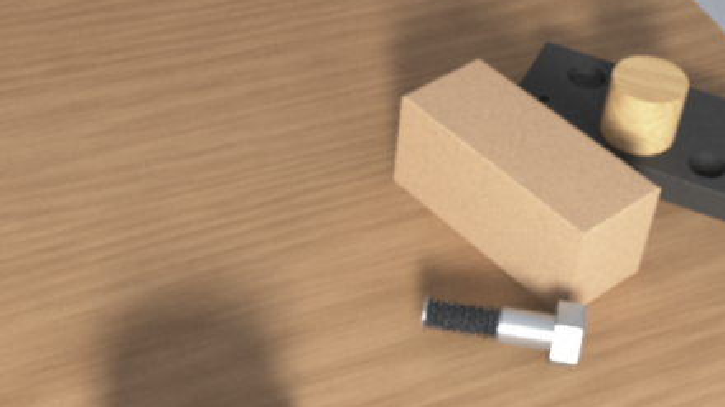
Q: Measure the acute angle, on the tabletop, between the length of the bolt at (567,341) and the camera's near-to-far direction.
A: Roughly 84°
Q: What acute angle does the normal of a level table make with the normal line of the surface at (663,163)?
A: Roughly 1°
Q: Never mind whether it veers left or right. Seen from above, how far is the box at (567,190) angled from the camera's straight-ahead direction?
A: Roughly 44°
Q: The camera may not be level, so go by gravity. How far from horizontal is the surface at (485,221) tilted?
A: Roughly 90°
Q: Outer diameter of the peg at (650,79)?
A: Roughly 0.04 metres
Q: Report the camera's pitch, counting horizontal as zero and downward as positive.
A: Roughly 43°
